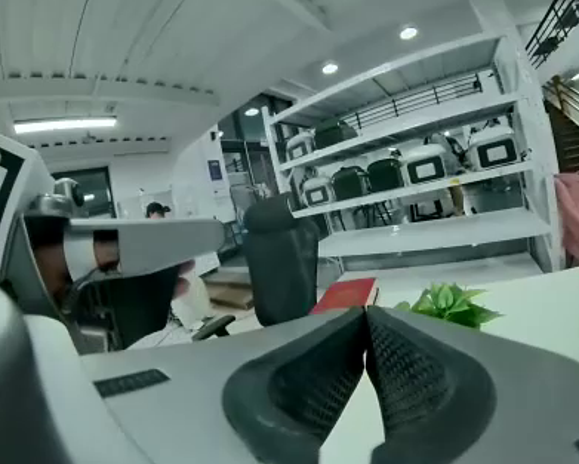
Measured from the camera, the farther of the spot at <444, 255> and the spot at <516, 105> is the spot at <444, 255>.
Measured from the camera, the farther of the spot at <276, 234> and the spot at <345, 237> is the spot at <345, 237>.
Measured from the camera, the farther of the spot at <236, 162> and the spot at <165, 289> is the spot at <236, 162>.
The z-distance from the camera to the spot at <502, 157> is 0.854 m.
